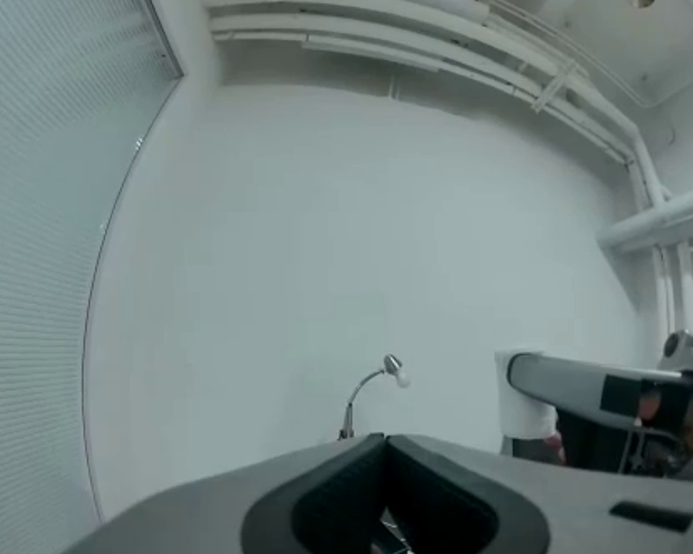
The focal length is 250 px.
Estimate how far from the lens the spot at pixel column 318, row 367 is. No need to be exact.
1077 millimeters
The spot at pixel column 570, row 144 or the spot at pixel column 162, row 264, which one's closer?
the spot at pixel column 162, row 264
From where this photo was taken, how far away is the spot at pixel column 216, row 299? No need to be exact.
1132 millimeters
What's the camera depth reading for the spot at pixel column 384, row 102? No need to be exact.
1527 millimeters
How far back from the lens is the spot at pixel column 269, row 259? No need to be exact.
1199 millimeters
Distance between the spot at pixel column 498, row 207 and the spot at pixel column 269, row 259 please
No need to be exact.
1320 millimeters
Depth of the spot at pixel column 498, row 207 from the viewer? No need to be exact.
1351 millimeters
